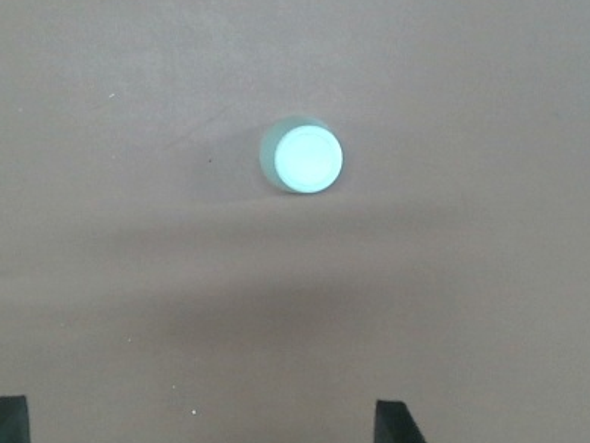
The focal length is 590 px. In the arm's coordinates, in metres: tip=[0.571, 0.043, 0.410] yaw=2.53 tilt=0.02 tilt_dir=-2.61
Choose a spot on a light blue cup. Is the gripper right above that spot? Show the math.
Light blue cup: pixel (301, 157)
Going straight down, the gripper lands at: (228, 220)
Error right in the image ~ 0.062 m
Error up in the image ~ 0.063 m
Image right, in the arm's axes = (cos(yaw), sin(yaw)) = (cos(2.53), sin(2.53)) = (-0.819, 0.574)
Image up, in the arm's axes = (-sin(yaw), cos(yaw)) = (-0.574, -0.819)
Move = error right * image right + error up * image up = 0.062 * (-0.819, 0.574) + 0.063 * (-0.574, -0.819) = (-0.087, -0.016) m
Goal = tip + move = (0.571, 0.043) + (-0.087, -0.016) = (0.484, 0.027) m
Length of the move = sqrt((-0.087)**2 + (-0.016)**2) = 0.088 m
Lined up (within 0.02 m)? 0.088 >= 0.02, so no
